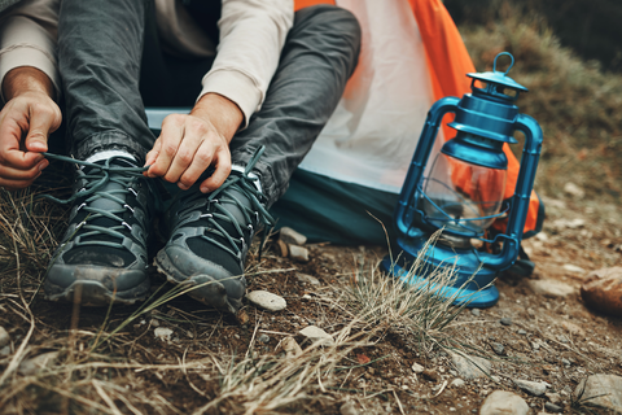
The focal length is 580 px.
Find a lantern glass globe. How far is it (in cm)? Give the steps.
Location: (461, 196)
Edge pixels: (423, 188), (500, 202)
Span in pixels = sqrt((500 - 423)**2 + (202 - 188)**2) = 78 px
Physical span ~ 9.7 cm
Distance = focal length * physical span / span in pixels = 580 * 9.7 / 78 = 72.1 cm
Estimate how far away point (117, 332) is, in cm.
45.4
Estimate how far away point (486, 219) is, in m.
0.699
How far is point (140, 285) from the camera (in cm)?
46.8
